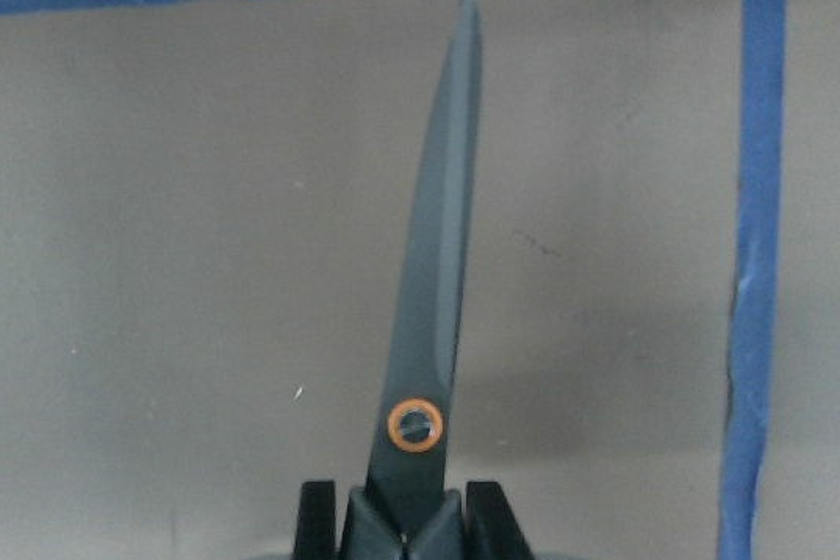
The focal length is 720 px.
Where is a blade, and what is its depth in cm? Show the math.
Pixel: (404, 476)
Endpoints: (400, 531), (447, 50)
Apparent size = sqrt((447 - 400)^2 + (531 - 50)^2) = 483 px
True size: about 9.6 cm
Distance from the camera = focal length * true size / apparent size = 720 * 9.6 / 483 = 14.3 cm
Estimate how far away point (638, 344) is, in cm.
18.4
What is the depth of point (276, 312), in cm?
18.7
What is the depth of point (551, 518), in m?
0.192
